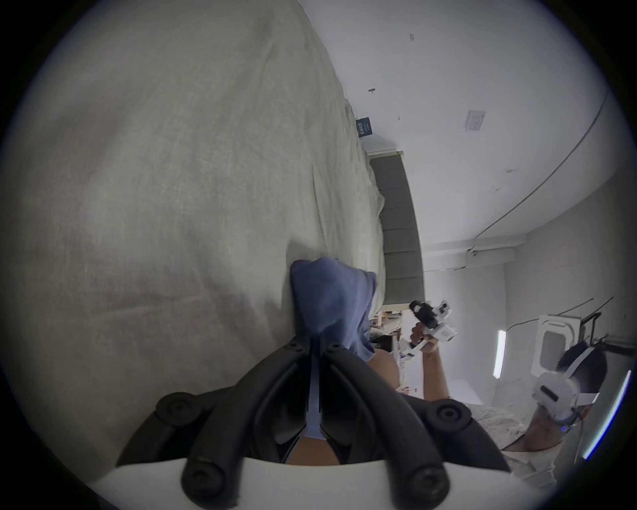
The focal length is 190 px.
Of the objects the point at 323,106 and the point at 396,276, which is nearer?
the point at 323,106

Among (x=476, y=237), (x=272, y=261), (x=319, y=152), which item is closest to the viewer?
(x=272, y=261)

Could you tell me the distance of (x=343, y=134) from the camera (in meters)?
0.42

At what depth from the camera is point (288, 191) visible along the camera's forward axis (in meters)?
0.14

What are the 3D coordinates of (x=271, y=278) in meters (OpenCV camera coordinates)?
(-0.030, 0.014, 0.115)

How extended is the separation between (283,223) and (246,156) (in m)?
0.05

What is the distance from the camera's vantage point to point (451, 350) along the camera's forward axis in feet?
14.20

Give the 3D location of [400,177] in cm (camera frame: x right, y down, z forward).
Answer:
(60.8, -58.2, 123.7)

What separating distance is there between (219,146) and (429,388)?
815 millimetres

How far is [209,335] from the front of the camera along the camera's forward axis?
6.6cm

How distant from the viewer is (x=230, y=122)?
77 millimetres

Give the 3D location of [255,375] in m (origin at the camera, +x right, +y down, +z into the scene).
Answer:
(-0.026, 0.048, 0.063)

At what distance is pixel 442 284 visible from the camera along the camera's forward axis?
16.162 feet

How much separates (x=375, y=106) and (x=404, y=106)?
20.1cm

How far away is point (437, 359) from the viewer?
1.745ft

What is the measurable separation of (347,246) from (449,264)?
6.04m

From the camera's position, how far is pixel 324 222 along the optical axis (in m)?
0.22

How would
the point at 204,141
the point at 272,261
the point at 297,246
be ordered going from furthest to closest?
the point at 297,246 → the point at 272,261 → the point at 204,141

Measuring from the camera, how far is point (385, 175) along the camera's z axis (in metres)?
1.27

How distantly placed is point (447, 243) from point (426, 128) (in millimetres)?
4460

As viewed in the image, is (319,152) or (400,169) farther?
(400,169)

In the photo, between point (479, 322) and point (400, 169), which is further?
point (479, 322)

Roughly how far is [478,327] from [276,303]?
6.79 m
